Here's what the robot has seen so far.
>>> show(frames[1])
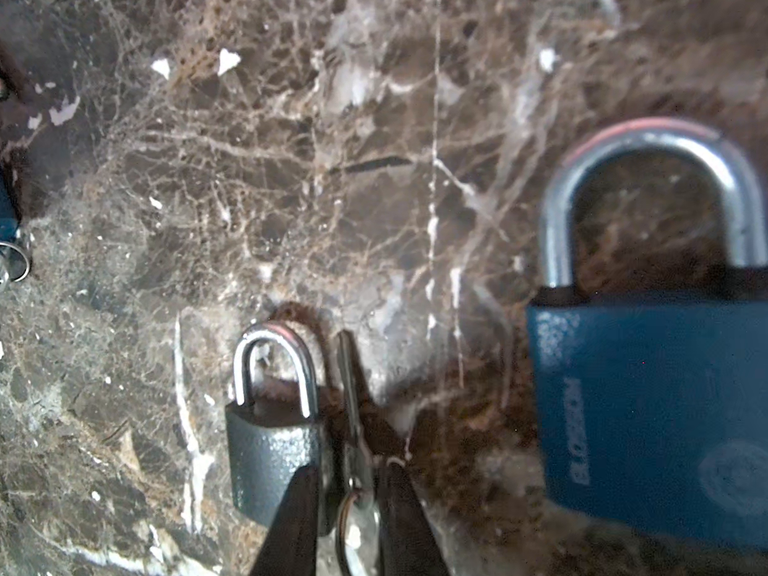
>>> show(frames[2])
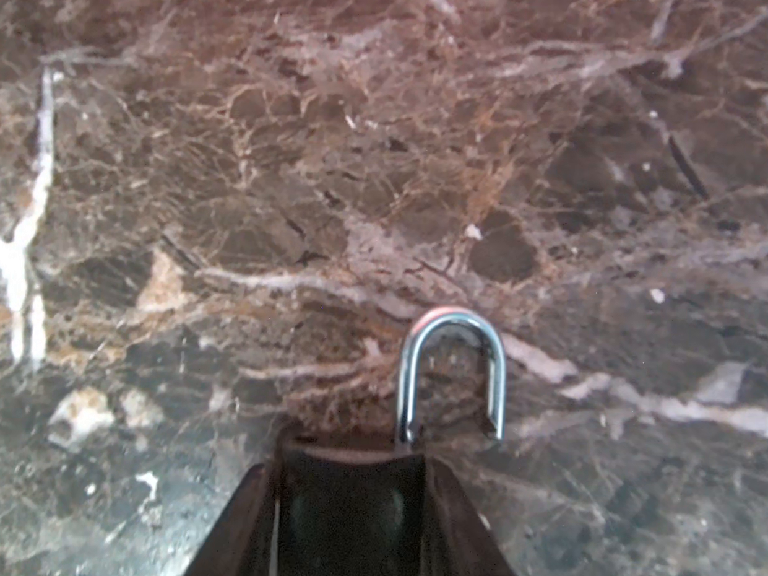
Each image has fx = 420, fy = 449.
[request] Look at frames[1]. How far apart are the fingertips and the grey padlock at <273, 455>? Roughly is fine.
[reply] ~0.02 metres
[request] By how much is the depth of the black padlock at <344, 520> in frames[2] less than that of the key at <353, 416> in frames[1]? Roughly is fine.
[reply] 0.02 metres
